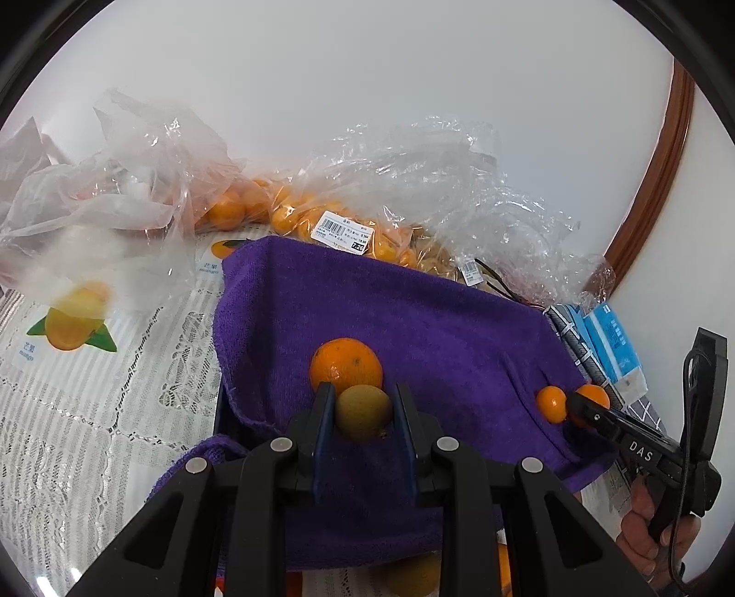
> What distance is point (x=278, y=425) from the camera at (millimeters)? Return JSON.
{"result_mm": 137}
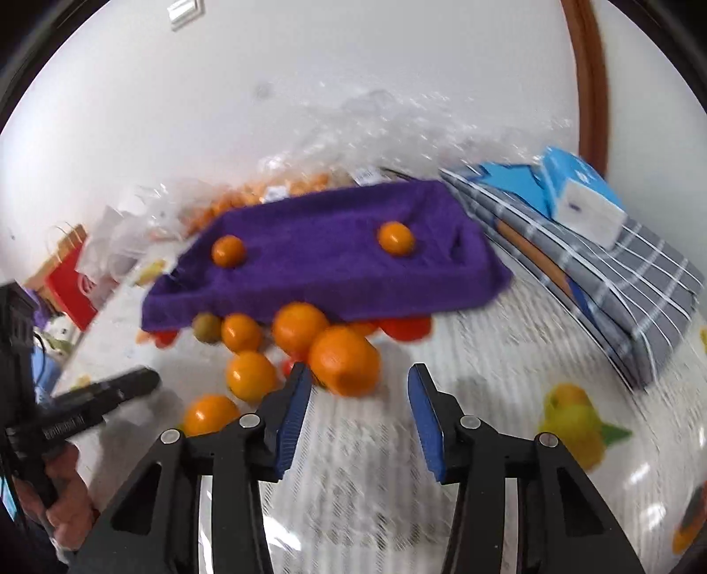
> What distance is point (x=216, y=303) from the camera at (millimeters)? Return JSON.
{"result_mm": 218}
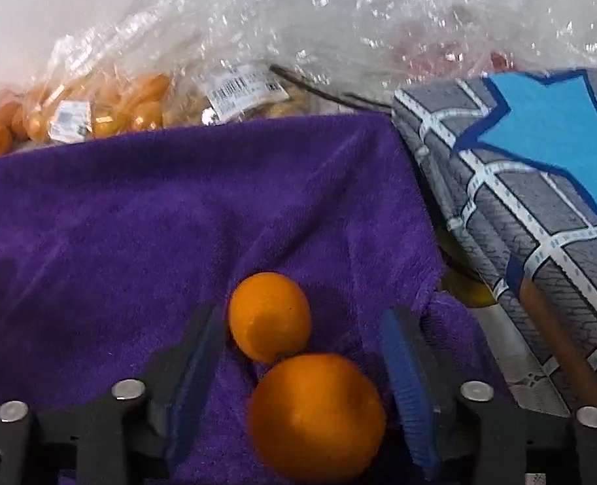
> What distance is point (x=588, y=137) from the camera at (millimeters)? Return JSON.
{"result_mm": 186}
